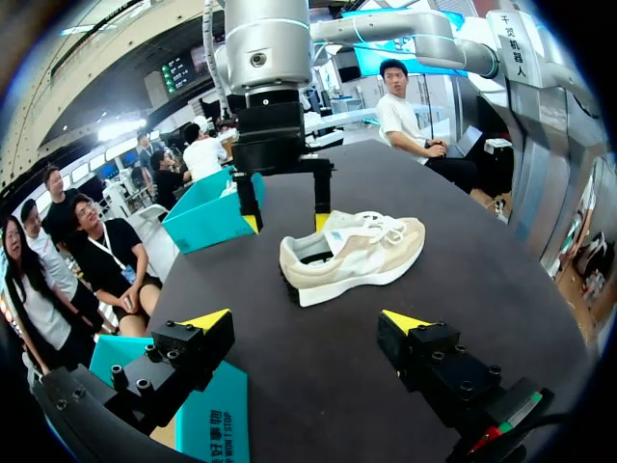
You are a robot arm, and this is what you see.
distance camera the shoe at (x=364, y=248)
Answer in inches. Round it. 12 inches
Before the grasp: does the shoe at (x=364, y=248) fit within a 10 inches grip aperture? Yes
